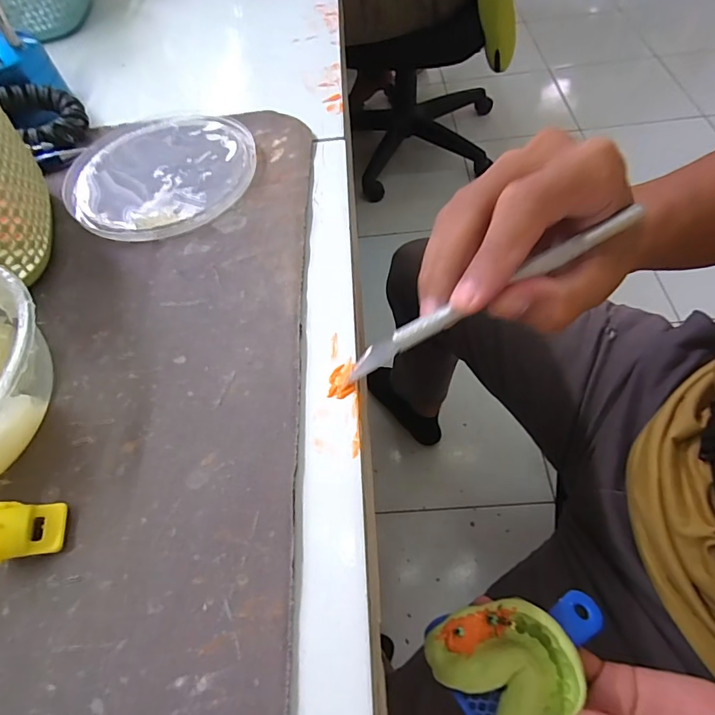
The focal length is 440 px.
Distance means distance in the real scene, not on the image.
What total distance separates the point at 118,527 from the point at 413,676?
1.125 ft

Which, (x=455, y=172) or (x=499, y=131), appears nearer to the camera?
(x=455, y=172)

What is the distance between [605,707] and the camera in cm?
22.5

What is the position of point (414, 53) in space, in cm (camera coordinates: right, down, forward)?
(13.8, -73.6, 107.4)

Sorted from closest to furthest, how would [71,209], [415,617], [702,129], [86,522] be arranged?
[86,522] → [71,209] → [415,617] → [702,129]

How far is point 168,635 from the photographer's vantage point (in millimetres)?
133

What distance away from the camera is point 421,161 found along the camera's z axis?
1.440 metres

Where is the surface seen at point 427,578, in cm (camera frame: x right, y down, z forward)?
(13.2, 41.8, 83.9)

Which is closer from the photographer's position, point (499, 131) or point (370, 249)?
point (370, 249)

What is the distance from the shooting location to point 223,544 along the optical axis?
0.477 ft

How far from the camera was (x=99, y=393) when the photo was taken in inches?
7.05

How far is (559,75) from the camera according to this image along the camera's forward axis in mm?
1740

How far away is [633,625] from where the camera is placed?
0.361 m

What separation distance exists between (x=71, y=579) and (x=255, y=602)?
0.061 m

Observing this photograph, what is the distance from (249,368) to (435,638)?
16.4cm

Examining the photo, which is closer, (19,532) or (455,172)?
(19,532)

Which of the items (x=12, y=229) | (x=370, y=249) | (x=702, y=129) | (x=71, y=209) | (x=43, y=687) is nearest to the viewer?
(x=43, y=687)

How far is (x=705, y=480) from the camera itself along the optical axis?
340mm

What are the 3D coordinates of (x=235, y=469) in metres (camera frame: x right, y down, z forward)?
(-0.043, 0.040, 0.158)

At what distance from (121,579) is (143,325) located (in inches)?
4.07

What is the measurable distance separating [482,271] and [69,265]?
19.7 cm

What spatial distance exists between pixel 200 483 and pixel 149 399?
0.044m

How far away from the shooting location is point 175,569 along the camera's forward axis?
0.466 feet
